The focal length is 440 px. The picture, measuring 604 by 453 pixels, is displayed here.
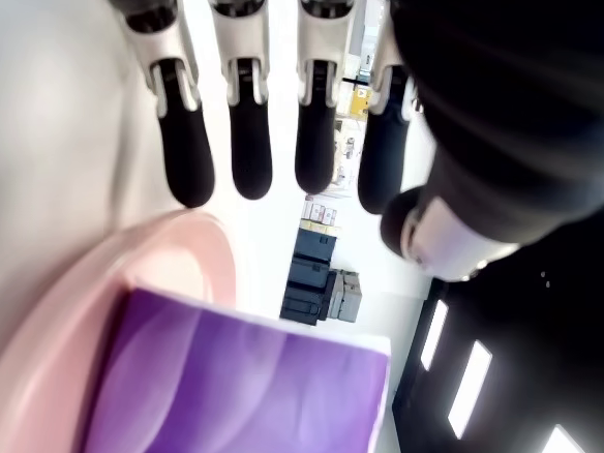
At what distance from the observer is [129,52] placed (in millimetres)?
89

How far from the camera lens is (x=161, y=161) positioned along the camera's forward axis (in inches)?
4.69

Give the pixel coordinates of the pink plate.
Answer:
(178,262)

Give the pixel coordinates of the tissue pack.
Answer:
[241,392]

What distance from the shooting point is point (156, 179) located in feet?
0.385

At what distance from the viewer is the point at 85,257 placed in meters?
0.084

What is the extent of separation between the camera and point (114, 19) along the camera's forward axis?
0.078 meters

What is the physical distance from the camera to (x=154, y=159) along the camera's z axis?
11.4 centimetres

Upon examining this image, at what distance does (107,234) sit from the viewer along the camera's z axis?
3.64 inches

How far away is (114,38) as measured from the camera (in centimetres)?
8.0
